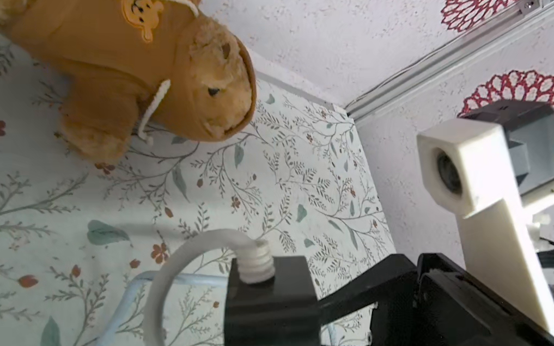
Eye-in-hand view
(1) What's the camera's distance to the surface at (523, 212)?
Options: 28.6 inches | 15.9 inches | 4.9 inches | 8.9 inches
Solution: 4.9 inches
(2) What's the z-distance of the surface at (495, 62) from the camera?
Options: 52.0 inches | 25.1 inches
Solution: 25.1 inches
(3) How much more distant from the viewpoint is the surface at (10, 212) than the surface at (492, 227)?
Options: 4.9 inches | 9.6 inches
Solution: 4.9 inches
(4) Need the closer of the surface at (274, 221) and the surface at (40, 93) to the camera.
Options: the surface at (274, 221) | the surface at (40, 93)
Solution: the surface at (40, 93)
(5) Compute the depth of the surface at (328, 185) in camera coordinates.
Options: 10.0 inches | 102.3 inches | 21.7 inches | 47.2 inches
Solution: 21.7 inches
